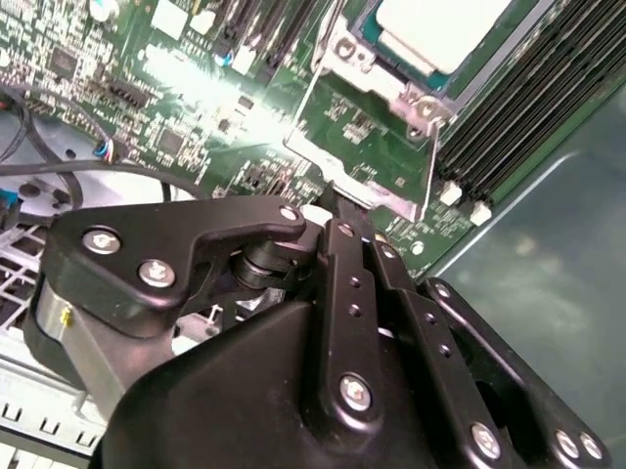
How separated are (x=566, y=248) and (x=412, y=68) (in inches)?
4.81

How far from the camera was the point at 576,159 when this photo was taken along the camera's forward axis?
0.595ft

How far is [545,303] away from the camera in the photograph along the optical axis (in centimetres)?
22.5

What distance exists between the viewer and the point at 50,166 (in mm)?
191

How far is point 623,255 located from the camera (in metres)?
0.195

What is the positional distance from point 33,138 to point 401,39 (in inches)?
7.41

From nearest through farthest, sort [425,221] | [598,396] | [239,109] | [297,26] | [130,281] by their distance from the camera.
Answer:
[130,281]
[297,26]
[239,109]
[425,221]
[598,396]

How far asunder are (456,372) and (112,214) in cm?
8.0

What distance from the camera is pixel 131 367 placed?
67 millimetres

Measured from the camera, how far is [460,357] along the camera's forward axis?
0.291 feet

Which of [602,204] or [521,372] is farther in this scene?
[602,204]

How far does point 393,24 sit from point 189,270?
0.456 ft

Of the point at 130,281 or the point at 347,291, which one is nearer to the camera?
the point at 130,281

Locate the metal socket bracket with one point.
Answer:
(335, 170)

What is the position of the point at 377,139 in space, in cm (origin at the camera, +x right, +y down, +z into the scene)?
(3.3, -4.7, 19.6)

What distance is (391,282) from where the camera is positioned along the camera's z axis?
0.112m

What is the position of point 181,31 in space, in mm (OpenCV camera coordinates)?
(-59, -90, 174)

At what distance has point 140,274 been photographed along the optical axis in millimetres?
71
